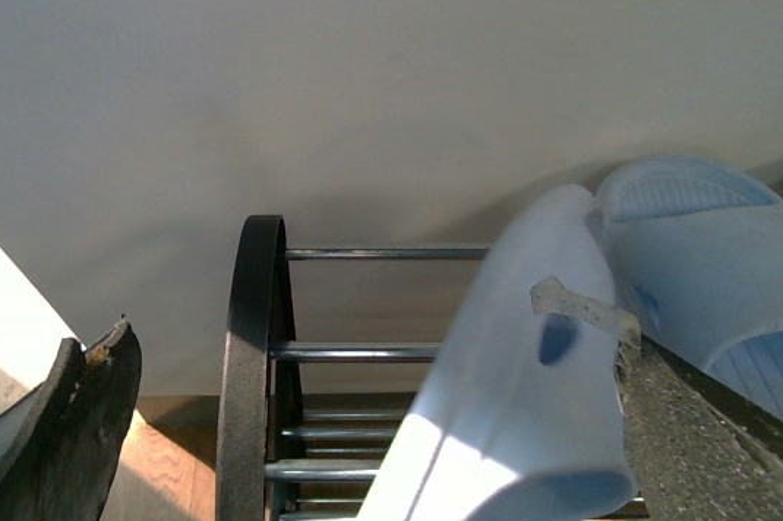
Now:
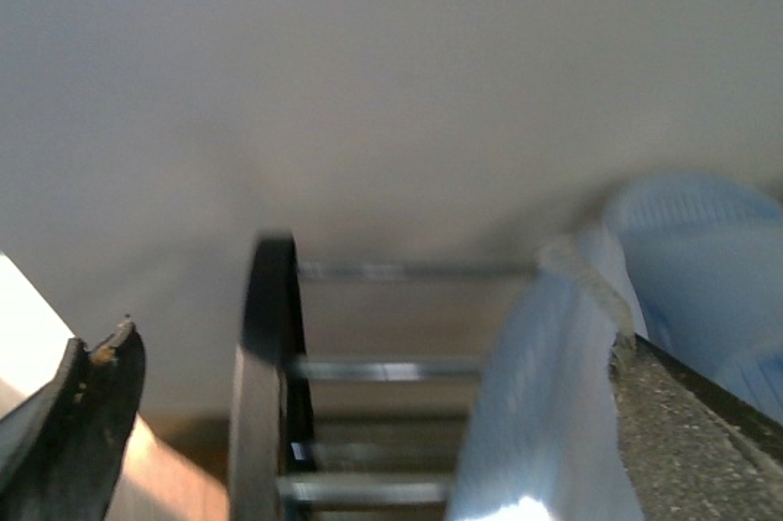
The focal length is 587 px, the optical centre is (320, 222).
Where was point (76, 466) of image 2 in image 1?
on the gripper
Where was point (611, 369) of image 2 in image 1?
on the gripper
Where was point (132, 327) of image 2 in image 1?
on the gripper
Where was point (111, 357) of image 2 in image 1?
on the gripper
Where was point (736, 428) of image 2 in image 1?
on the gripper
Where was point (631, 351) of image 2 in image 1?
on the gripper
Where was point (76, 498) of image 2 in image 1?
on the gripper
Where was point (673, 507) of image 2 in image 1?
on the gripper
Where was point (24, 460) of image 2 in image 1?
on the gripper
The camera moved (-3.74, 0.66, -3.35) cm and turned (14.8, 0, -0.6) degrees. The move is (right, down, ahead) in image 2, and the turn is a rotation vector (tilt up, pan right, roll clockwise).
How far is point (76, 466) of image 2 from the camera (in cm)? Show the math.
In image 1: it moves with the camera, so can't triangulate
Depth ≈ 7.6 cm
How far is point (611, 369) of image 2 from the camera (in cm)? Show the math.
In image 1: it moves with the camera, so can't triangulate
Depth ≈ 9.7 cm
